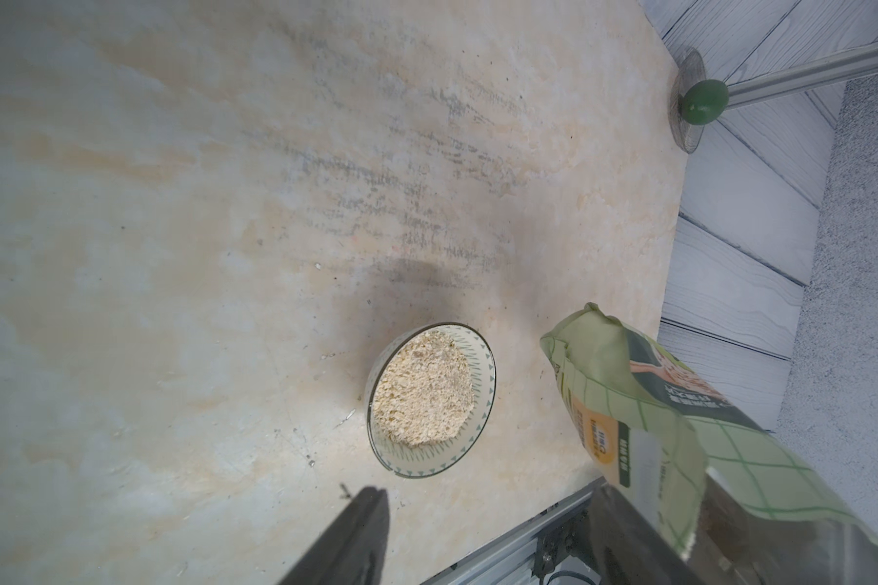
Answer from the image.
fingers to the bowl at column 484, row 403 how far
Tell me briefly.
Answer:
The bowl at column 484, row 403 is 20.2 cm away.
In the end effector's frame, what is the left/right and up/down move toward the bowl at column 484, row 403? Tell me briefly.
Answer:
Shift 0.5 cm right and 11.6 cm down.
